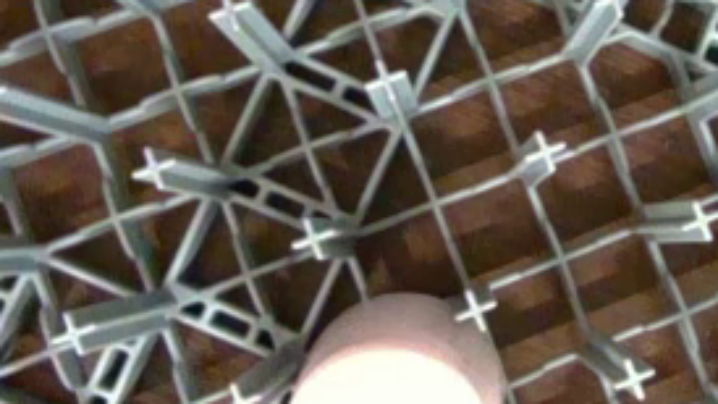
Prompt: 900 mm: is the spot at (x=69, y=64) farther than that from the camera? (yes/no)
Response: No

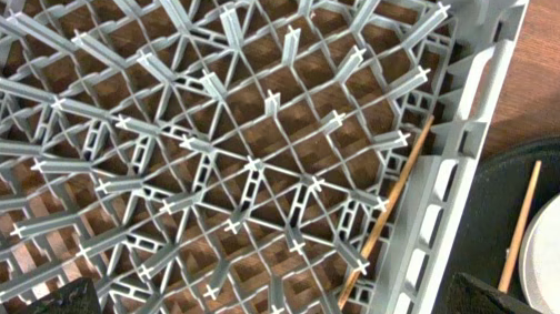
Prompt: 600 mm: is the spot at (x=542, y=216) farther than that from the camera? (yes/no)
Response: No

